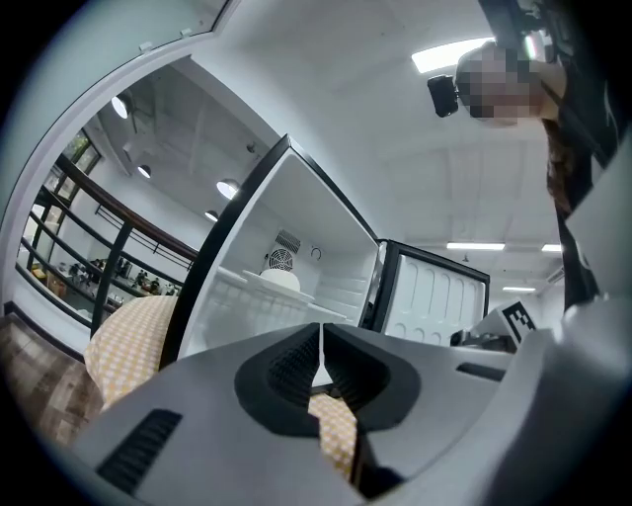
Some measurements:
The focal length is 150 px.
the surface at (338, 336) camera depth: 87 millimetres
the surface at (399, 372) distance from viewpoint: 49 millimetres
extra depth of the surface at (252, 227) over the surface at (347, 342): 322 millimetres
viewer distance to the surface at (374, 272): 433 millimetres
